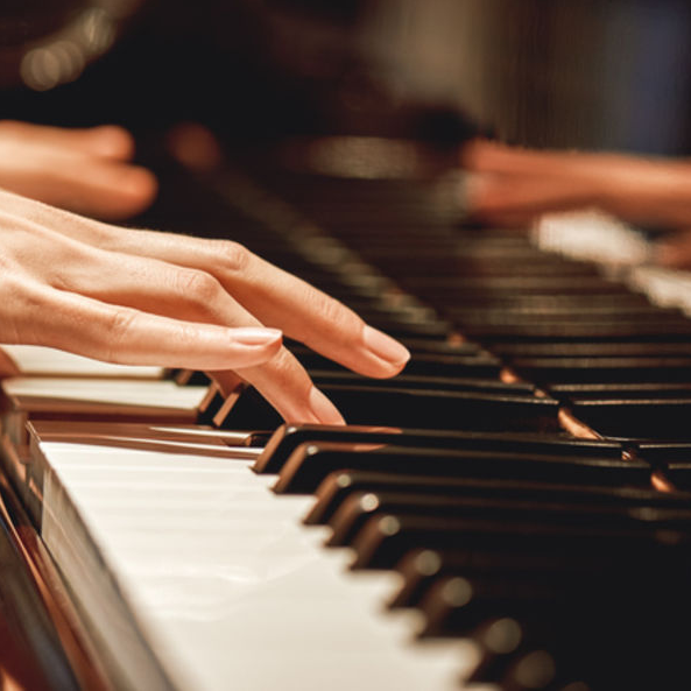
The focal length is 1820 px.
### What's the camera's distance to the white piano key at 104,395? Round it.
roughly 50 centimetres

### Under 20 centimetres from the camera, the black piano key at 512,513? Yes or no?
no

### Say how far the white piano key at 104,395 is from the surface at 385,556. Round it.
roughly 14 centimetres

